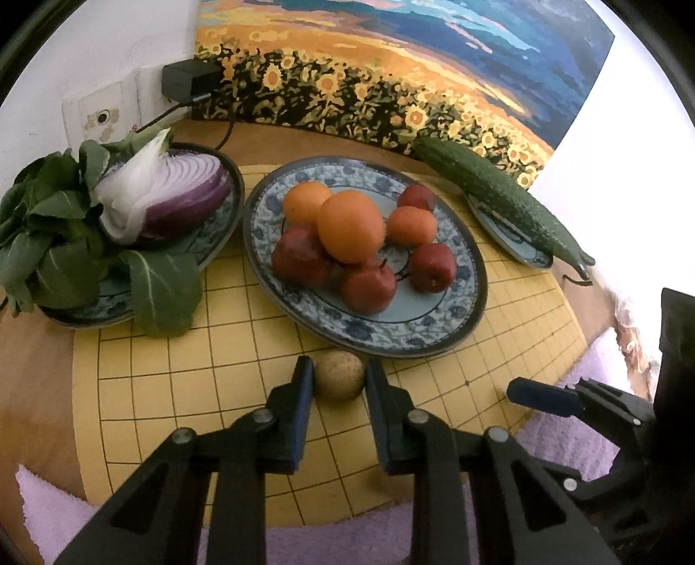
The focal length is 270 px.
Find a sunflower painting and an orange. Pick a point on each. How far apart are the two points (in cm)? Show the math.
Sunflower painting: pixel (416, 87), depth ≈ 22.0 cm
Orange: pixel (351, 224), depth ≈ 11.2 cm
Gap across the image ≈ 22.1 cm
Depth gap = 22.0 - 11.2 = 10.8 cm
Distance = sqrt(gap across the image^2 + depth gap^2) = sqrt(22.1^2 + 10.8^2) = 24.6 cm
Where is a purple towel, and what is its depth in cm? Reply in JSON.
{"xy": [546, 434], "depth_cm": 12.8}
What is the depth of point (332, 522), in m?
0.092
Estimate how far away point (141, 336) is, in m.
0.114
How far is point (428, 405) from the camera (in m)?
0.135
